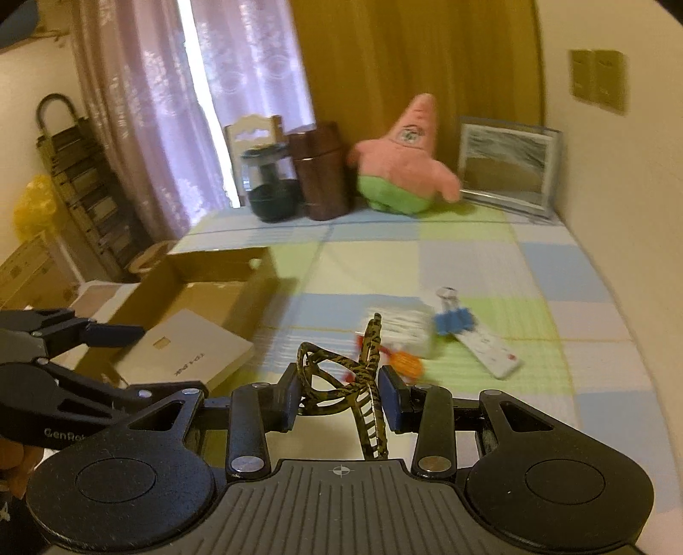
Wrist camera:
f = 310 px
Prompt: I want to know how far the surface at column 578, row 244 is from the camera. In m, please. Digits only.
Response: 0.435

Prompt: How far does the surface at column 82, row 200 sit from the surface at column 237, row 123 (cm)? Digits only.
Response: 129.4

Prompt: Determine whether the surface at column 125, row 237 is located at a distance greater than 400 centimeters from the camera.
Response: No

